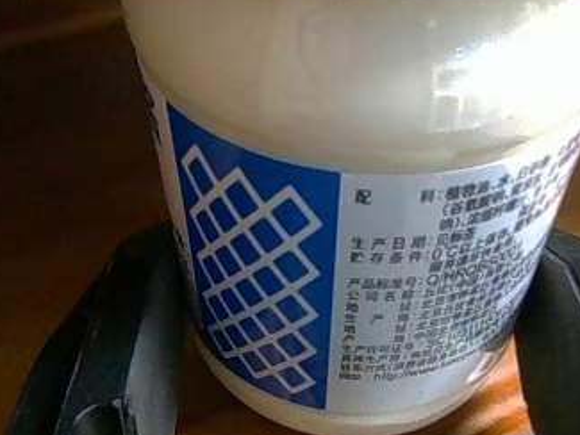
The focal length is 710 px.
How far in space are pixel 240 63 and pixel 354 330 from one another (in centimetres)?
3.6

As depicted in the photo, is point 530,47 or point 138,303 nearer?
point 530,47

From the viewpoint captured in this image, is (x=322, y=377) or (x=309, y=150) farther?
(x=322, y=377)

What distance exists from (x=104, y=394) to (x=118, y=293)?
19 mm

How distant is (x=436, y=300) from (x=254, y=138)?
30 mm

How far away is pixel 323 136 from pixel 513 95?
1.8 cm

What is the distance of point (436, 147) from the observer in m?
0.064

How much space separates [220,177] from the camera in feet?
0.239

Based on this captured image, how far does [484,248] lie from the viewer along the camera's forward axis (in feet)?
0.248

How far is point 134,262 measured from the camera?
9.4 centimetres

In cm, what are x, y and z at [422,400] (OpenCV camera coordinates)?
(1.8, 2.5, 9.7)

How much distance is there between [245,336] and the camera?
0.091 m

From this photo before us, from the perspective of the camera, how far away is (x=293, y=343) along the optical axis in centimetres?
8.8

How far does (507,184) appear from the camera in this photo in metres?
0.070

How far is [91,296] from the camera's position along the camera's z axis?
0.287 ft

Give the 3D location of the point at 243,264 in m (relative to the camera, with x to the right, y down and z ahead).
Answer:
(-0.005, 0.005, 0.081)

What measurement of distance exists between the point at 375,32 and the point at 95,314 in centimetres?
4.7

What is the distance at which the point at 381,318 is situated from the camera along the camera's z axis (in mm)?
82

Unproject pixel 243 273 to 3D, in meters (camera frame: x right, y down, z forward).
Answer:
(-0.005, 0.007, 0.082)
